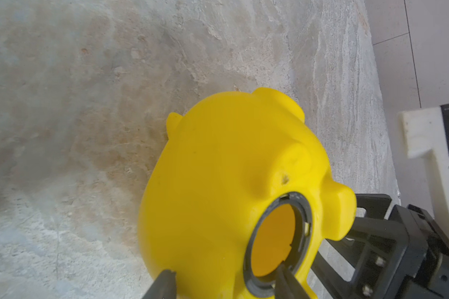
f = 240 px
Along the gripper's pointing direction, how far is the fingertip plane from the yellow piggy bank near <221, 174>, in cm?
about 1.5 centimetres
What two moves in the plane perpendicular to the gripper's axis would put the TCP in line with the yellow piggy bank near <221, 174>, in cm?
left 0.2 centimetres / up 3.5 centimetres
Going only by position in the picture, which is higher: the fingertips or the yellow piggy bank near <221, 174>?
the yellow piggy bank near <221, 174>
